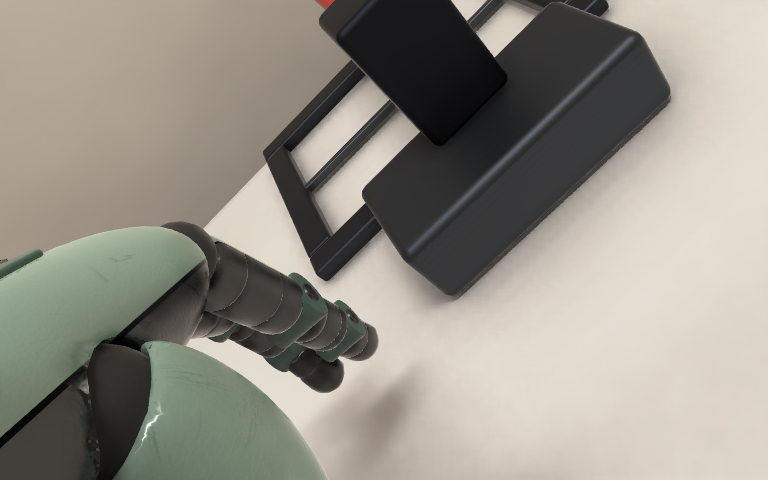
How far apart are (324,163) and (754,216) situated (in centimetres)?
21.1

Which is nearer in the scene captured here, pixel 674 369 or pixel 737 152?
pixel 674 369

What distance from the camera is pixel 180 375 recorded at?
0.248 feet

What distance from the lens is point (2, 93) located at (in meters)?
0.413

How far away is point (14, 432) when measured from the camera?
5.9cm

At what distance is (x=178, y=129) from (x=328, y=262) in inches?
9.88

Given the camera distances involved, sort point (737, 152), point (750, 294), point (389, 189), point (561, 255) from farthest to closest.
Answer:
1. point (389, 189)
2. point (561, 255)
3. point (737, 152)
4. point (750, 294)

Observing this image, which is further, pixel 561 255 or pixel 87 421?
pixel 561 255

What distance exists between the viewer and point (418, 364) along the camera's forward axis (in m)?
0.214

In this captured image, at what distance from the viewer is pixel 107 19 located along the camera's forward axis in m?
0.412

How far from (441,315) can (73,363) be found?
16.0 cm

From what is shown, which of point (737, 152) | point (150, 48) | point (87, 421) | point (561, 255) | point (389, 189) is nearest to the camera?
point (87, 421)

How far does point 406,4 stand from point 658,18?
0.102 meters

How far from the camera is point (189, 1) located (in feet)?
1.385

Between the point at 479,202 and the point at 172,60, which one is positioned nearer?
the point at 479,202

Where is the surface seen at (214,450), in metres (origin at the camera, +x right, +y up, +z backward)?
(-0.020, -0.024, -0.073)

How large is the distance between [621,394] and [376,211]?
0.333 feet

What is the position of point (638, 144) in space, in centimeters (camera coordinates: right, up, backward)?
(8.2, 3.1, -20.4)

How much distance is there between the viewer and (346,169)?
0.313 metres

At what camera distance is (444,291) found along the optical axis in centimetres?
21.5

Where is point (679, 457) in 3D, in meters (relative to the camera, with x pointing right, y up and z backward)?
(0.069, -0.050, -0.147)

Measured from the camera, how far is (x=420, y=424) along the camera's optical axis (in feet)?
0.657

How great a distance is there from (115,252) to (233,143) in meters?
0.405
